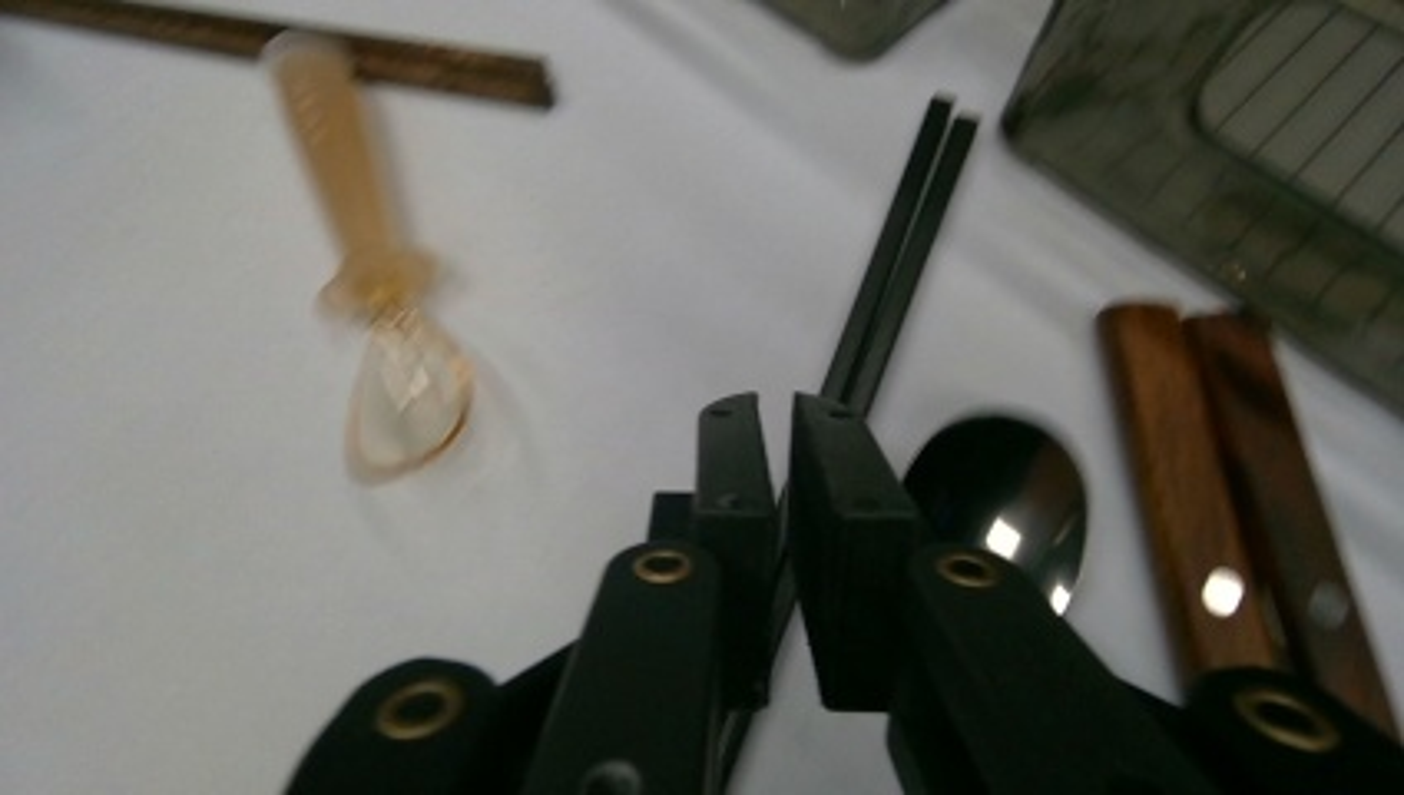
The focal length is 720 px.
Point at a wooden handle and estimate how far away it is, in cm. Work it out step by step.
Position in the image: (1210, 597)
Edge pixels: (1142, 500), (1222, 480)
Size in pixels = sqrt((1222 - 1142)^2 + (500 - 480)^2) = 82 px
True size ≈ 1.5 cm
Distance from the camera = focal length * true size / size in pixels = 720 * 1.5 / 82 = 13.2 cm
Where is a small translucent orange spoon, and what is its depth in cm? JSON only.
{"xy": [412, 399], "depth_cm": 15.6}
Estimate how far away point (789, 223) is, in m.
0.171
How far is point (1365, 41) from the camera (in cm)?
18.4
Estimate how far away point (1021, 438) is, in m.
0.128
